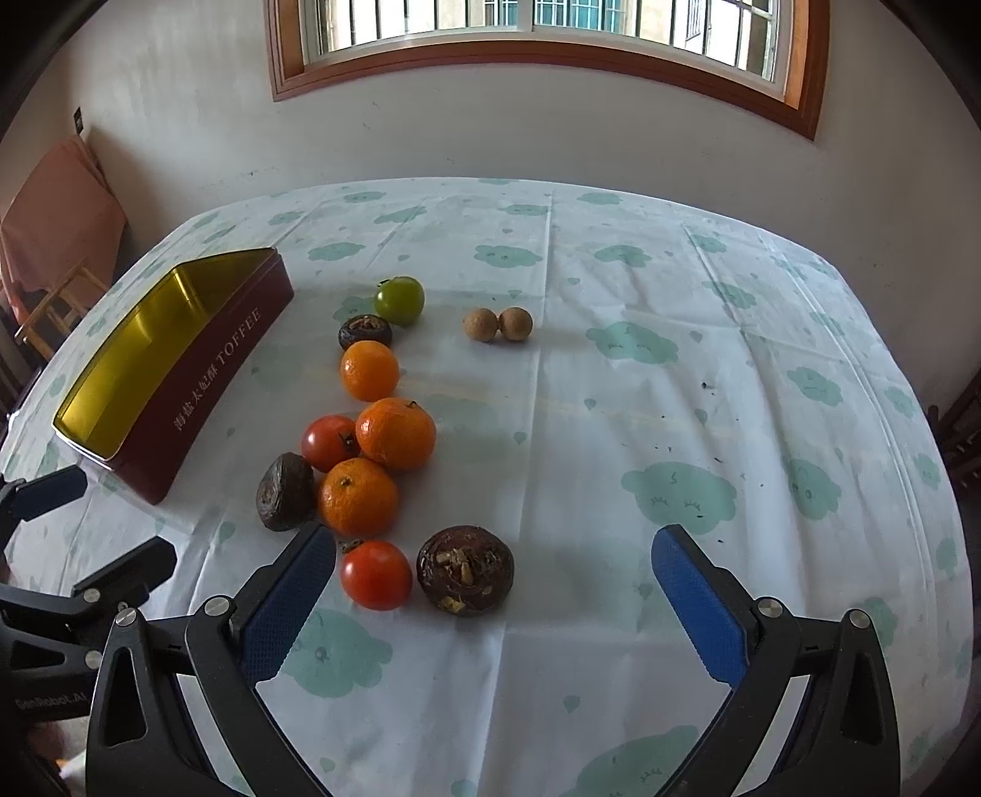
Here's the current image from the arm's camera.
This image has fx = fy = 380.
If the camera were focused on the green tomato at pixel <400, 297>, would switching to the orange at pixel <396, 433> mean focusing nearer?
yes
Someone says the green tomato at pixel <400, 297> is nearer to the camera than the orange at pixel <396, 433>. Are they right?
no
